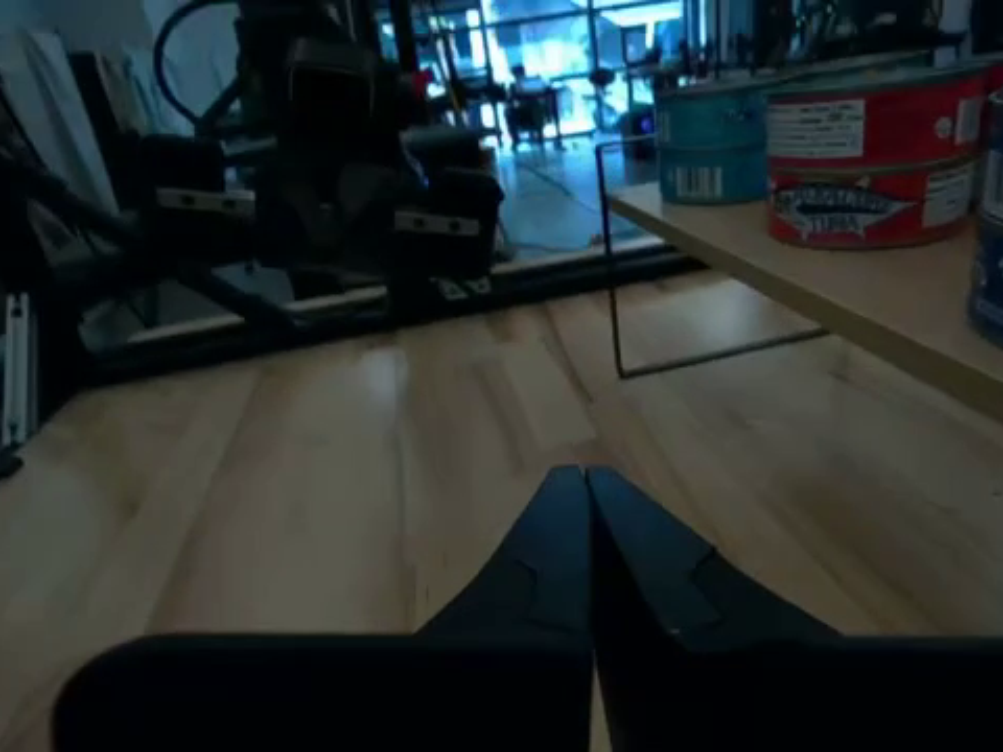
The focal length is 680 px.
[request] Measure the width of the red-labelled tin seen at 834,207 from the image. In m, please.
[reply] 0.032 m
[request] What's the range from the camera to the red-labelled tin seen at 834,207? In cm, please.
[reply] 28.5 cm
